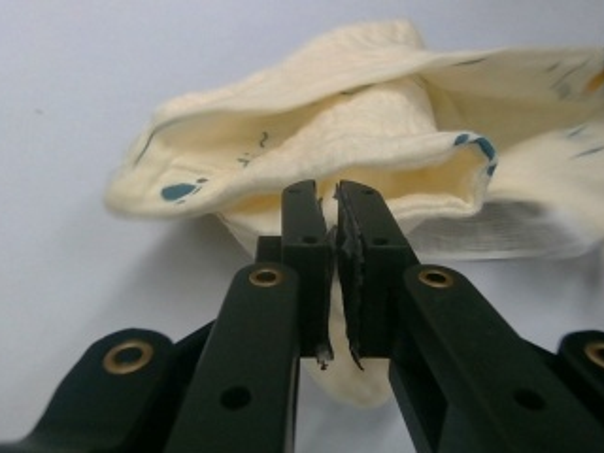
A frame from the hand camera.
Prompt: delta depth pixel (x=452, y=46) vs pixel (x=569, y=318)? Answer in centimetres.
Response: about 9.2 cm

